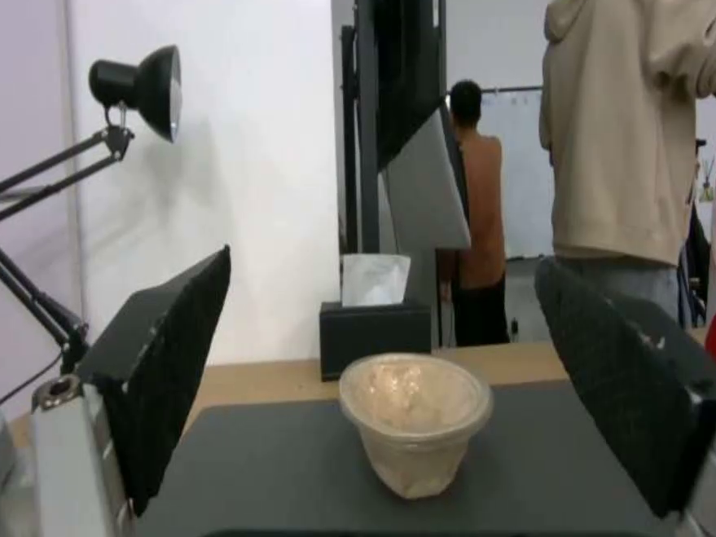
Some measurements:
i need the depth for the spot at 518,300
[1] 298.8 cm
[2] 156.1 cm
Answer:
1
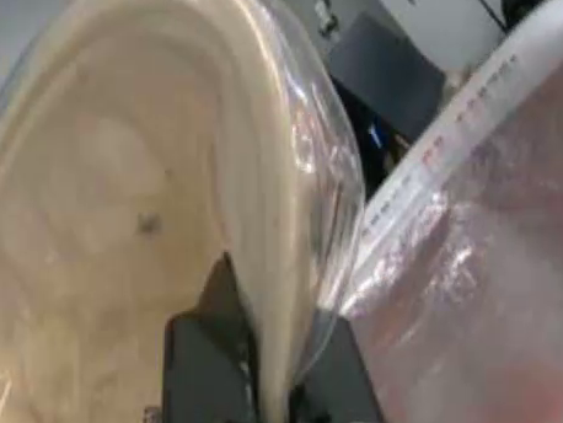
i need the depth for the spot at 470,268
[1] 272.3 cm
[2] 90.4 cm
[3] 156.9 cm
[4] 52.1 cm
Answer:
4
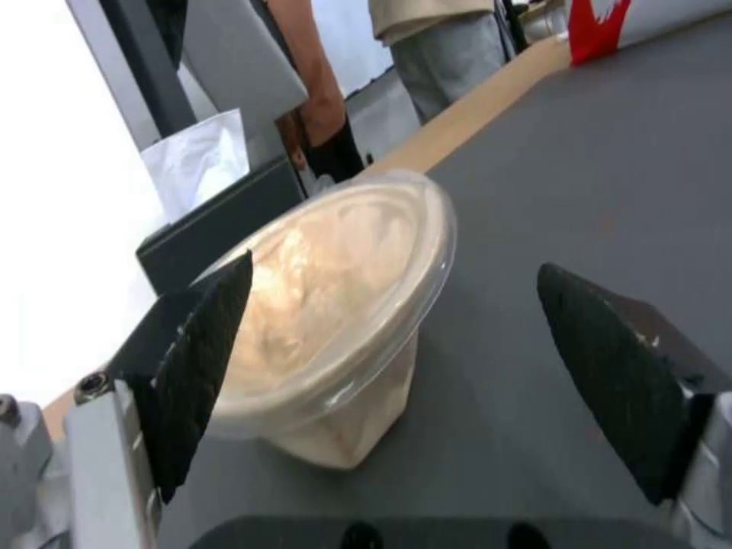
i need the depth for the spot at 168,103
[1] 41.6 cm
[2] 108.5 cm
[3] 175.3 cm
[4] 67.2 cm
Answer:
4
